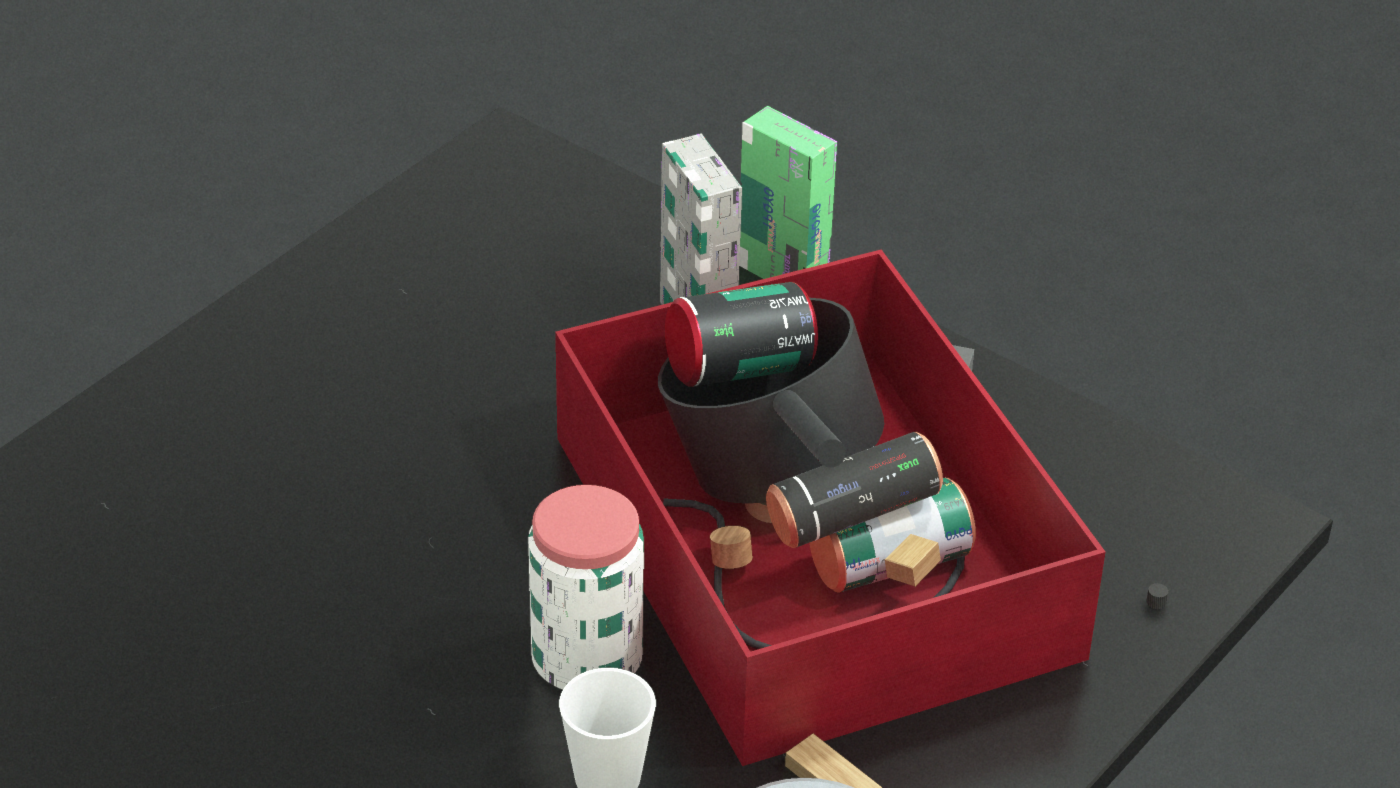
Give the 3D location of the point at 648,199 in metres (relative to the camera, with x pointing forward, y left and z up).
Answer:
(2.741, 0.049, 0.184)

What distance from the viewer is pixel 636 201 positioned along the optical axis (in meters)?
2.739

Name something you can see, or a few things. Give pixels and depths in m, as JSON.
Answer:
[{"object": "cylinder", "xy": [731, 547], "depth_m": 2.337}, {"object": "box", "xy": [785, 195], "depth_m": 2.573}]

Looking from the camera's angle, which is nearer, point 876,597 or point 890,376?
point 876,597

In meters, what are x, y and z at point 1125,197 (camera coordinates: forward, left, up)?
(4.261, -0.626, 0.289)

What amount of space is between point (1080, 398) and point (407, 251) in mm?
634

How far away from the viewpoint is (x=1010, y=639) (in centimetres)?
224.5

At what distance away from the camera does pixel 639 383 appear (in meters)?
2.478

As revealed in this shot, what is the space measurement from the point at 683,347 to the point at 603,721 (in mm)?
346

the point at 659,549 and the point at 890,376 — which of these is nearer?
the point at 659,549

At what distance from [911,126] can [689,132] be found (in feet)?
1.105

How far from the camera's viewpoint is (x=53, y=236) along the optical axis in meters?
4.145

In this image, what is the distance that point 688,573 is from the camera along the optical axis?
222.0cm

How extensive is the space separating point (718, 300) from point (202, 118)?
7.072 feet

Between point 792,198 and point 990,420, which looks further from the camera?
point 792,198

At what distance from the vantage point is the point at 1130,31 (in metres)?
4.587

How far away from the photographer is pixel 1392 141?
172.39 inches

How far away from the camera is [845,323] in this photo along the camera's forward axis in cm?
241.1
